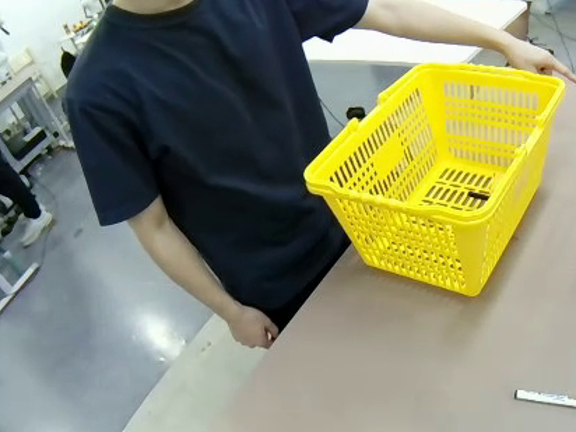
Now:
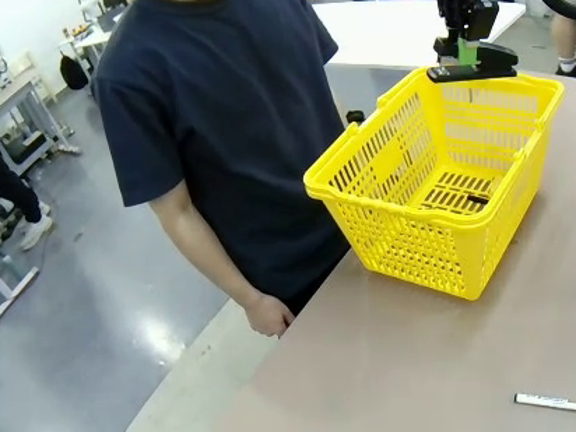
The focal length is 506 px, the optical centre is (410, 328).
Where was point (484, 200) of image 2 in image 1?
[485, 196]
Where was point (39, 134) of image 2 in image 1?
[40, 130]
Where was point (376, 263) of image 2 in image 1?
[377, 259]
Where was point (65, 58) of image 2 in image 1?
[65, 53]
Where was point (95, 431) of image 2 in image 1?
[95, 427]
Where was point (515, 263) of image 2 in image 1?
[515, 260]
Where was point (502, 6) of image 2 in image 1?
[503, 3]
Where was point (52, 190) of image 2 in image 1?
[52, 186]
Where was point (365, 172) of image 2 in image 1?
[366, 168]
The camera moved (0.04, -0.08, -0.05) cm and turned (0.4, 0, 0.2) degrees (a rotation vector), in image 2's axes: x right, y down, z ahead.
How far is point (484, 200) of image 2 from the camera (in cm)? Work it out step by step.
In image 1: (485, 196)
Lens distortion: small
Without the rotation = (485, 196) rotated by (-0.4, 0, -0.2) degrees = (484, 200)
Disparity in x = 484 − 484 = 0 px, too small to triangulate
Depth ≈ 81.9 cm
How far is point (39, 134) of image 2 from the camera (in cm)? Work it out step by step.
In image 1: (40, 130)
Lens distortion: too large to triangulate
Depth ≈ 353.1 cm
